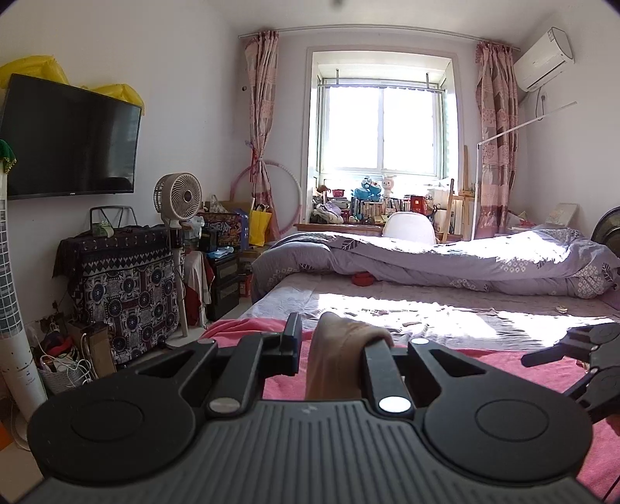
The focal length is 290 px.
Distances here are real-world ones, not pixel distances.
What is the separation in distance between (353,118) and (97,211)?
282.6 cm

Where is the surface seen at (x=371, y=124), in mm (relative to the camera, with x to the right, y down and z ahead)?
(691, -1480, 3058)

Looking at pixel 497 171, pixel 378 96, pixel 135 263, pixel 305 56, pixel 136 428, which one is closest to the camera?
pixel 136 428

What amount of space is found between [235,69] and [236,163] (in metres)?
0.985

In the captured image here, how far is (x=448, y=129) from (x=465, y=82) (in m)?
0.584

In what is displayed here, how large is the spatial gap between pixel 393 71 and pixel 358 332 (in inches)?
133.71

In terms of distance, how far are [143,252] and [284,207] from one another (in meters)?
1.551

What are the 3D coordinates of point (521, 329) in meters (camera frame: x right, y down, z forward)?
(0.670, 0.244, 0.721)

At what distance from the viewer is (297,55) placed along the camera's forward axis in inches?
94.24

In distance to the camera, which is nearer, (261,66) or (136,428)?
(136,428)

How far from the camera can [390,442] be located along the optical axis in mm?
49

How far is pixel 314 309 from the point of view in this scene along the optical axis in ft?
2.830

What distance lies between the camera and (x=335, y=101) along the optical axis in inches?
121.56

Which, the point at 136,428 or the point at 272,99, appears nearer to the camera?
the point at 136,428

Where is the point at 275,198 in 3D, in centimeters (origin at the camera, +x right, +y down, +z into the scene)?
(-33.7, -50.5, 265.9)

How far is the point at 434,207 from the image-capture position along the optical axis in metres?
2.508

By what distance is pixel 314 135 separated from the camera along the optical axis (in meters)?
2.853

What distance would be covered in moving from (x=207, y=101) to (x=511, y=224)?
2752 mm

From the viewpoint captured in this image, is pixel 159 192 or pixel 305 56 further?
pixel 305 56

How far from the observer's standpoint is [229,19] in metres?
1.999

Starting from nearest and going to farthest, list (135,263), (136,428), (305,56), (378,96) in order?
1. (136,428)
2. (135,263)
3. (305,56)
4. (378,96)

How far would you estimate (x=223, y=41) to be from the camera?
206.9 cm

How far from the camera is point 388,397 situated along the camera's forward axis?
6.3cm
